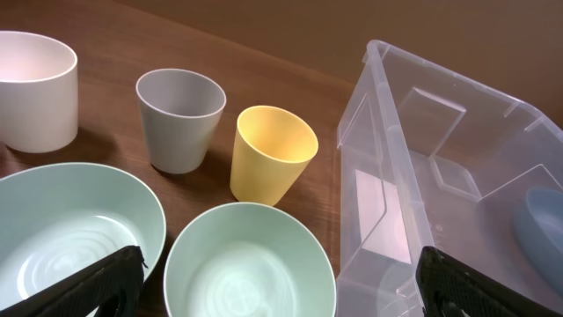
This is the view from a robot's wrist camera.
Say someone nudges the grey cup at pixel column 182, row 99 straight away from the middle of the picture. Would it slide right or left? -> Left.
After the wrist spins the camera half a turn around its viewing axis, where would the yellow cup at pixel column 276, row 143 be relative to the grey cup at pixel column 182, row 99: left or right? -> Left.
